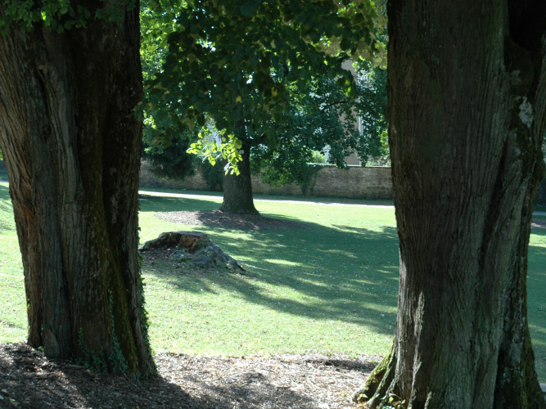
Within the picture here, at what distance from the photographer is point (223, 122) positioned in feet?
11.0

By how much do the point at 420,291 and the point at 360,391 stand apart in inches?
52.0

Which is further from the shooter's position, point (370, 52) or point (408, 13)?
point (370, 52)

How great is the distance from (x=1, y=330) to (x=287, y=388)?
367cm

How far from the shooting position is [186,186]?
3864 cm

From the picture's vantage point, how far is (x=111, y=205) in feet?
13.9

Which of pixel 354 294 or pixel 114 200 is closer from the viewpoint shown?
pixel 114 200

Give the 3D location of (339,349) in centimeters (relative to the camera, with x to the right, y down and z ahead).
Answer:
(89, 194, 666)

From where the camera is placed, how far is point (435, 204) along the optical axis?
3.62 metres

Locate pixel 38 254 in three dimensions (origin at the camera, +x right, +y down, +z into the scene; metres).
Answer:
(-1.95, 0.42, 4.11)

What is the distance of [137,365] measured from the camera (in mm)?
4425

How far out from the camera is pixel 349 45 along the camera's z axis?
3.78m

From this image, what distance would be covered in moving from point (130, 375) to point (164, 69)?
261 centimetres

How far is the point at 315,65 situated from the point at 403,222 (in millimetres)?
1374

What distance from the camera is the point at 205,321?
7.60 meters

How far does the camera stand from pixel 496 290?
3.62 meters

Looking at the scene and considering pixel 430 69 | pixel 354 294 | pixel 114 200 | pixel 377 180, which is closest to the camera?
pixel 430 69

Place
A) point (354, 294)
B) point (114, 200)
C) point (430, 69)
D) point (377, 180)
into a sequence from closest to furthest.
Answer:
point (430, 69) < point (114, 200) < point (354, 294) < point (377, 180)

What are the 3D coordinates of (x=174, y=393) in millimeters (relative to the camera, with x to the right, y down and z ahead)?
(-866, 1664, 4380)

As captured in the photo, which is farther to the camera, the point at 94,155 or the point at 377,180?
the point at 377,180

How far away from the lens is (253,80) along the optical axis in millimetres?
3614

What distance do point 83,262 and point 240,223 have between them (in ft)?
50.7

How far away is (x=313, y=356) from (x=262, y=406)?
6.36ft
